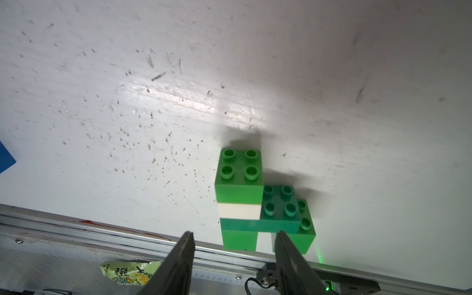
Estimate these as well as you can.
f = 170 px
How far is the bright green square lego brick seen at (240, 177) from the fingertips, broken down into sideways, up-down and forward-back in millimetres?
The move is 3 mm to the right, 21 mm up and 27 mm forward.
